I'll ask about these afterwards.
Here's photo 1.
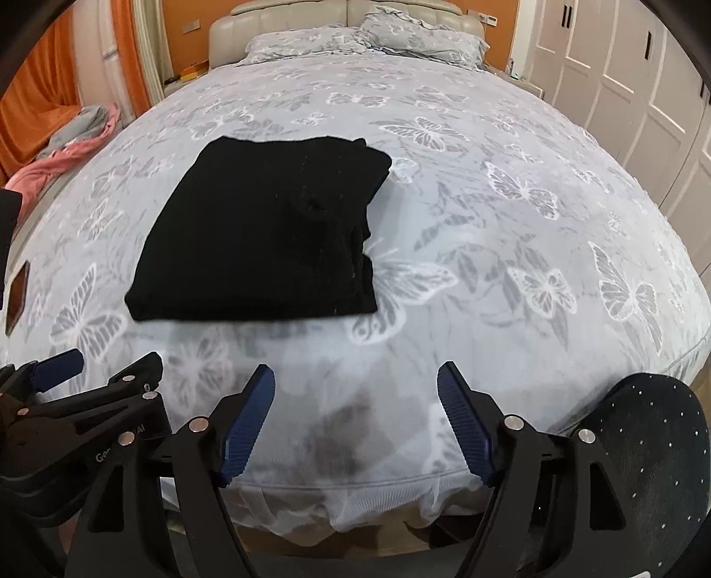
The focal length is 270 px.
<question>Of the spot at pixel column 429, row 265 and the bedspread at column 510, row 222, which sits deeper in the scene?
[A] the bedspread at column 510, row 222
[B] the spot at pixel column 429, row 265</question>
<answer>A</answer>
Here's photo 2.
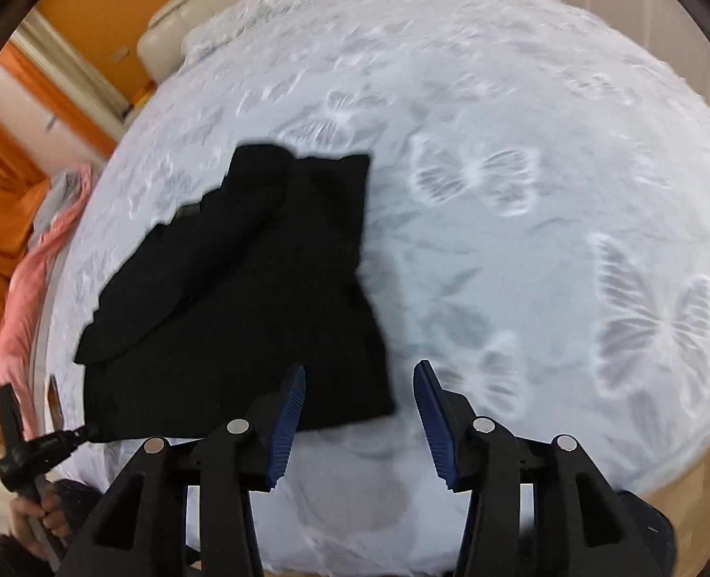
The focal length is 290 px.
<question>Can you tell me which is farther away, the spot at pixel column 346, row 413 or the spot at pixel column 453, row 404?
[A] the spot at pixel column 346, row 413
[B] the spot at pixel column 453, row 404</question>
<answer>A</answer>
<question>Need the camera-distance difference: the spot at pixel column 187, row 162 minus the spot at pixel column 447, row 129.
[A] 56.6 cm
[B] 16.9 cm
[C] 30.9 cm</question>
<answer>B</answer>
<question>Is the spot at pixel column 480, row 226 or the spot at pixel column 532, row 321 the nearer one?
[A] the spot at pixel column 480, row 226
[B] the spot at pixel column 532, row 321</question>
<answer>B</answer>
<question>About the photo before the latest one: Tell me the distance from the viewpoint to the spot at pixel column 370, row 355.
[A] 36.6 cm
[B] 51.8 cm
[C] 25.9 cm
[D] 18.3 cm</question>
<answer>D</answer>
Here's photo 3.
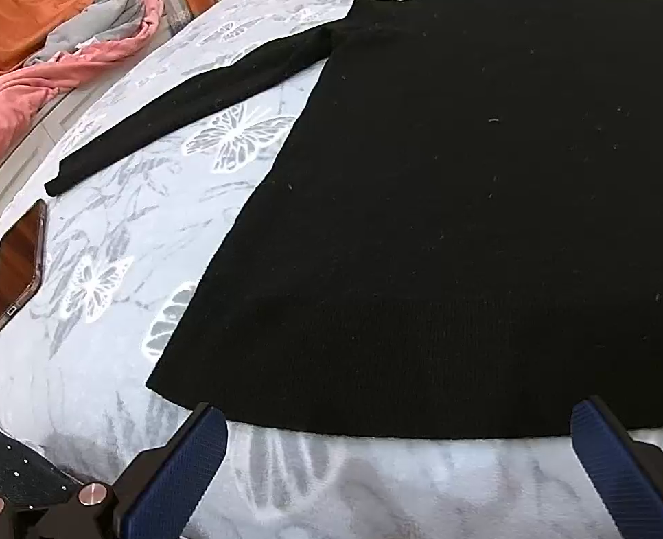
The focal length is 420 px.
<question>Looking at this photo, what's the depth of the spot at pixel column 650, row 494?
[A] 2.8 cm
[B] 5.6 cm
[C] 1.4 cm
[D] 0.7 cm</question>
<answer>B</answer>
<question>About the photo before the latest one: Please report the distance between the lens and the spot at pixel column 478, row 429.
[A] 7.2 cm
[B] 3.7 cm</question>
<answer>A</answer>
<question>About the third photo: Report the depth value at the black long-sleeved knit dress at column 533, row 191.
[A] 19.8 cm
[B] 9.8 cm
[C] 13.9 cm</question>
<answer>A</answer>
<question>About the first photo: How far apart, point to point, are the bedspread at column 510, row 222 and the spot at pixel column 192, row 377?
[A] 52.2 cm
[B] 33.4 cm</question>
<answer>B</answer>
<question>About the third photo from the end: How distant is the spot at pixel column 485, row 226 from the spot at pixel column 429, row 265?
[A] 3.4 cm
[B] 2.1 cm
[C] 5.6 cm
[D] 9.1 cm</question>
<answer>D</answer>
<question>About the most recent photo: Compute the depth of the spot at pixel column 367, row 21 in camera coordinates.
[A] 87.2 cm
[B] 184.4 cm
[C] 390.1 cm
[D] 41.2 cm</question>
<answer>D</answer>
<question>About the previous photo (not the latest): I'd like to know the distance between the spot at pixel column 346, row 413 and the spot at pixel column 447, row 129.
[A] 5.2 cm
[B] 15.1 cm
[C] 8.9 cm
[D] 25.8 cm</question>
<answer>D</answer>
